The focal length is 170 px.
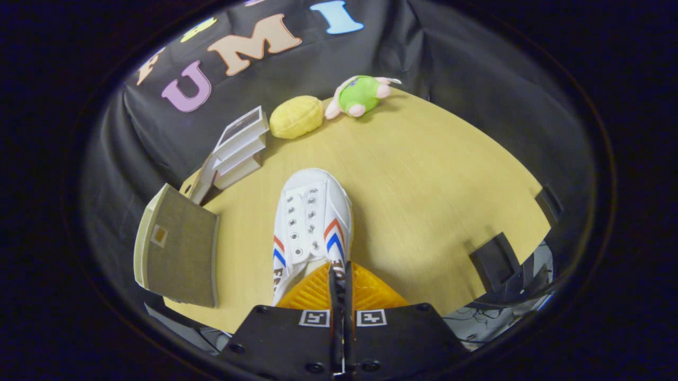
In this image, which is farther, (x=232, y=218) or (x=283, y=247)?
(x=232, y=218)

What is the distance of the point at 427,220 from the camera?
223 mm

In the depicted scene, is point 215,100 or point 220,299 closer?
point 220,299

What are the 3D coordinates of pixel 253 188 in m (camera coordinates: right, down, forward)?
(-0.220, -0.024, 0.386)

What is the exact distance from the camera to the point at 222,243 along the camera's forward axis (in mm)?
309

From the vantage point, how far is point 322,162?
0.360 metres

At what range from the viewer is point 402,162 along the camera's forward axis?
0.984 feet

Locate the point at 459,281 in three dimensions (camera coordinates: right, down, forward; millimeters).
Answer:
(146, 122, 157)

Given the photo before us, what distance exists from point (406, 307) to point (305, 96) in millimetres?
553

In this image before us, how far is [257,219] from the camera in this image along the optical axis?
0.322 meters

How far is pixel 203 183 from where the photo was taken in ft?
1.202

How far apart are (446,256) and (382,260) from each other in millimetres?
86

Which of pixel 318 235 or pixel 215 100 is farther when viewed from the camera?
pixel 215 100

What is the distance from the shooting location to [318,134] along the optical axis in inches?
16.98

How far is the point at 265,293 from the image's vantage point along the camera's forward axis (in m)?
0.220

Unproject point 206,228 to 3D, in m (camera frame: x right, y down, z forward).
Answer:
(-0.314, 0.083, 0.300)

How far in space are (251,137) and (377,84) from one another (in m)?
0.362

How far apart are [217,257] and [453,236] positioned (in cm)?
45.0

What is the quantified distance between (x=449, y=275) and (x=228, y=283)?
0.379 meters

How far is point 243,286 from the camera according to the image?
0.773 ft

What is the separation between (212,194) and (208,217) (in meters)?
0.159

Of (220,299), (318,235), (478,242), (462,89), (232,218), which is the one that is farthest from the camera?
(462,89)

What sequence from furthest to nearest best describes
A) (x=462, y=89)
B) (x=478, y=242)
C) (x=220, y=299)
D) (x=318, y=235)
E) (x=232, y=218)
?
(x=462, y=89)
(x=232, y=218)
(x=220, y=299)
(x=478, y=242)
(x=318, y=235)
